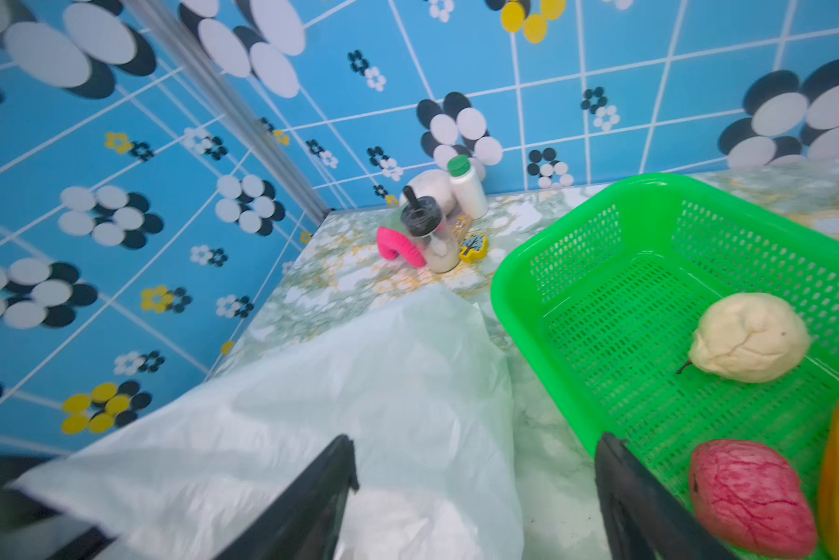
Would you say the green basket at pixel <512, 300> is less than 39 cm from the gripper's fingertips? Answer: Yes.
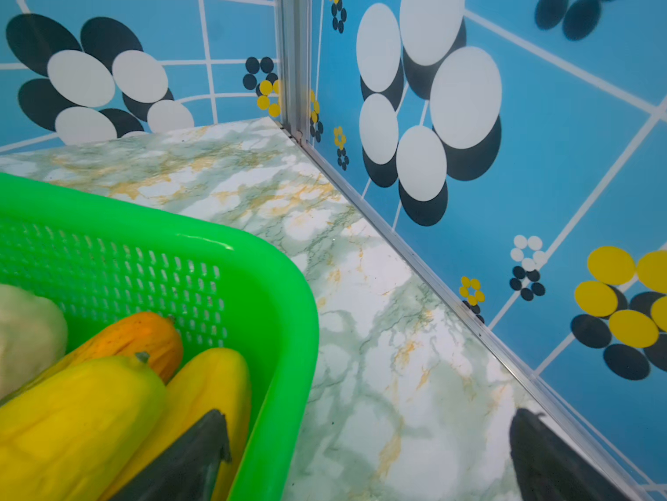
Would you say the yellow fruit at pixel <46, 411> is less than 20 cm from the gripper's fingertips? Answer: Yes.
